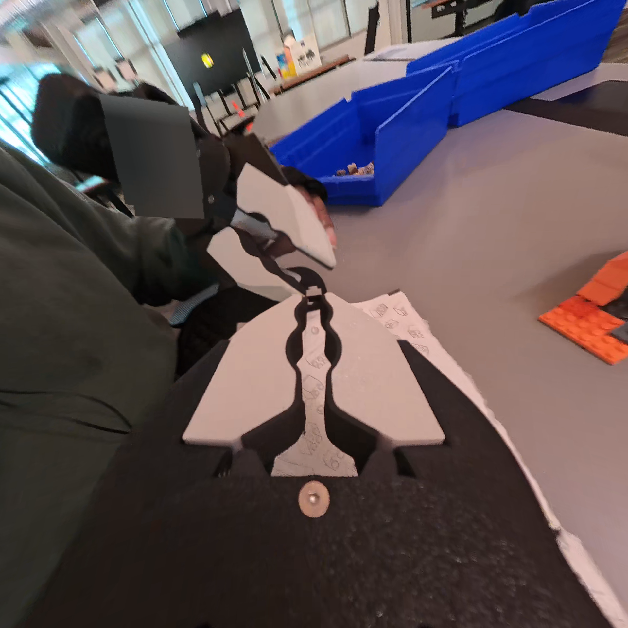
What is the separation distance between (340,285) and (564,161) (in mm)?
323

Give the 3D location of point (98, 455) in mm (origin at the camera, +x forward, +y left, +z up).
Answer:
(180, 147, -97)

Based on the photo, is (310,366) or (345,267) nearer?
(310,366)

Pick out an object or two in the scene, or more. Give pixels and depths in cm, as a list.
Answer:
- dark olive-grey long sleeve [85, 271]: 24.0 cm

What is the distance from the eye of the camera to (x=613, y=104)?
0.38 meters

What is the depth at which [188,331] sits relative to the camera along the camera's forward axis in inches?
12.09

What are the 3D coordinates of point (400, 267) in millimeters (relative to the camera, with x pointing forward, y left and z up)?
(292, -96, 51)

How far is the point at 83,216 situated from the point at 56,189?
31 millimetres

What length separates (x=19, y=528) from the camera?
143 mm

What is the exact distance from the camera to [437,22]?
3.55 meters

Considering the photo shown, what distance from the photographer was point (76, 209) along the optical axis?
295 mm

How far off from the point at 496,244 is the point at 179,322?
1.318 ft

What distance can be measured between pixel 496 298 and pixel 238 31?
6136 millimetres

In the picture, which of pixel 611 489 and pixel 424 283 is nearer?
pixel 611 489

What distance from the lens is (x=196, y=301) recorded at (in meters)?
0.40

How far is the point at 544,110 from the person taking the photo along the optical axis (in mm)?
441

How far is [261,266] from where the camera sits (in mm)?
168

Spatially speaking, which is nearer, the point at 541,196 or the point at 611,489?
the point at 611,489
